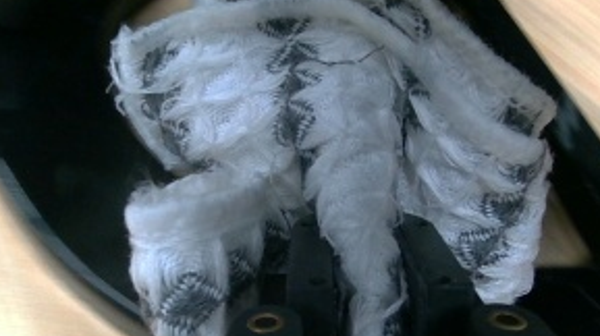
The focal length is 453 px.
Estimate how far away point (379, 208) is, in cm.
8.8
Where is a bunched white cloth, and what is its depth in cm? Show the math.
Position in the image: (329, 144)
Edge pixels: (125, 217), (543, 217)
Size in pixels = 543 − 125 = 418 px
True size ≈ 8.6 cm
Distance = focal length × true size / size in pixels = 453 × 8.6 / 418 = 9.3 cm
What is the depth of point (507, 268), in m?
0.10
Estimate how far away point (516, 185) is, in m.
0.10
